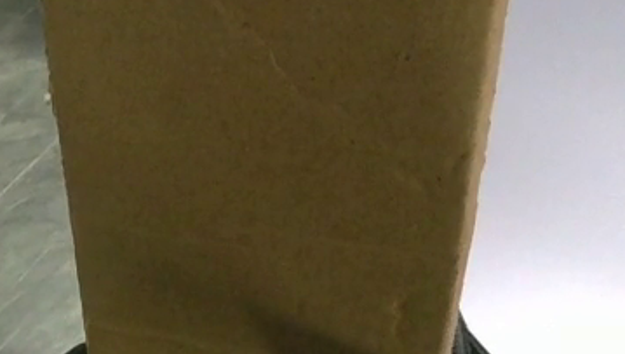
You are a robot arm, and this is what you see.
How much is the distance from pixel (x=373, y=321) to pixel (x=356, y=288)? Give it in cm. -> 0.6 centimeters.
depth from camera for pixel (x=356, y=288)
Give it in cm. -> 10.8 centimeters.
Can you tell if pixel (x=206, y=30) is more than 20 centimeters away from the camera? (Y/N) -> N.
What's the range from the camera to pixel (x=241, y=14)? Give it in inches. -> 3.8 inches.
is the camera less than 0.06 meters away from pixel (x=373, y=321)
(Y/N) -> N.
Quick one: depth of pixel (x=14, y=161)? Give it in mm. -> 294 millimeters.
